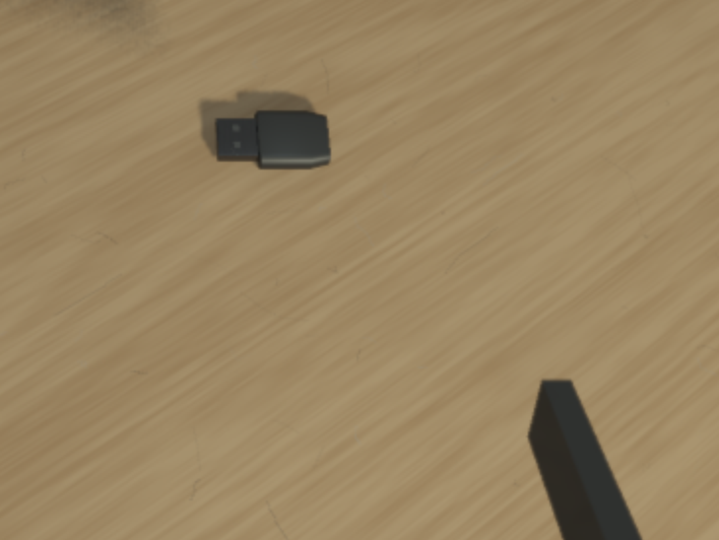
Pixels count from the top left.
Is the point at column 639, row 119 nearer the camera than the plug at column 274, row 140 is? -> no
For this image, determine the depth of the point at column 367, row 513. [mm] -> 211 millimetres or so.
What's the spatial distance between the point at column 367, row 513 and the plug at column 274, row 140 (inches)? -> About 4.3 inches.
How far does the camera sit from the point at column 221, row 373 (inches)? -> Approximately 8.3 inches.
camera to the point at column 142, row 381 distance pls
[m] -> Its depth is about 0.205 metres.
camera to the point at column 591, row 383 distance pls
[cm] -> 23.9 centimetres or so.
